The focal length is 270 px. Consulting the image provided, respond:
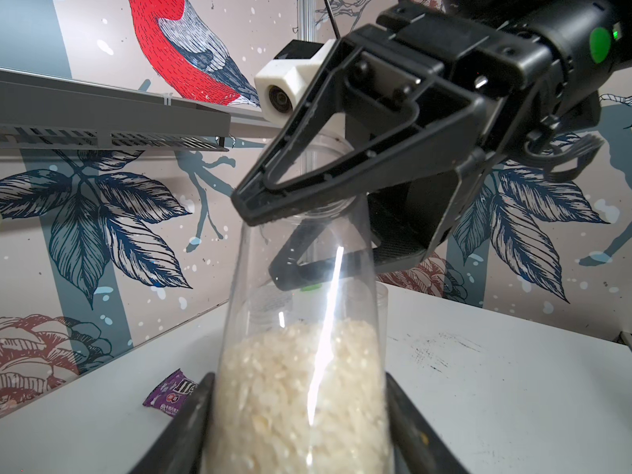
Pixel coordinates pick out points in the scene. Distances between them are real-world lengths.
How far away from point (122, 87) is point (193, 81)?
0.169m

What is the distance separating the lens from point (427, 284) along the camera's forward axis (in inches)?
29.65

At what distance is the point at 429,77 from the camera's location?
0.090 meters

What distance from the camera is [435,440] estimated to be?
6.9 cm

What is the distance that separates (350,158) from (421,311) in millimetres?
600

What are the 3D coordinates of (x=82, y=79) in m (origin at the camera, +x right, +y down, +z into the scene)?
(-0.380, -0.239, 0.400)

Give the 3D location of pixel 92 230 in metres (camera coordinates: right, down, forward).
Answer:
(-0.392, -0.011, 0.437)

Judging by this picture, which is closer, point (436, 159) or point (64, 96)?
point (436, 159)

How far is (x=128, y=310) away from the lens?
49.7 centimetres

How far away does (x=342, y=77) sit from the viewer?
0.349ft

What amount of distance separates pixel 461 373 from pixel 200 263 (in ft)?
1.816

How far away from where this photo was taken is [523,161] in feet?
0.457

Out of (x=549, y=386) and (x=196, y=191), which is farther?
(x=196, y=191)

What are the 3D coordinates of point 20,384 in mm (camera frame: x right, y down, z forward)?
(-452, 212, 377)

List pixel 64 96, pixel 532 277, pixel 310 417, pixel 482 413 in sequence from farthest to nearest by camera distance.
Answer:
pixel 532 277 → pixel 482 413 → pixel 64 96 → pixel 310 417

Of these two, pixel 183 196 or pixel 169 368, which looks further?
pixel 183 196

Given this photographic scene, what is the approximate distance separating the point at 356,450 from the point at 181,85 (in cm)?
64.7

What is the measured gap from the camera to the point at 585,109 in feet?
0.469

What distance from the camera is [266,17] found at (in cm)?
68.2

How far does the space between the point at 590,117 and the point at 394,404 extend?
0.170 m

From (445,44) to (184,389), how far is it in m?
0.441

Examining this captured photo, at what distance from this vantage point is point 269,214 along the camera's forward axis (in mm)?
90

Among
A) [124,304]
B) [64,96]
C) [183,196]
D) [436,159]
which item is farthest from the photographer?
[183,196]
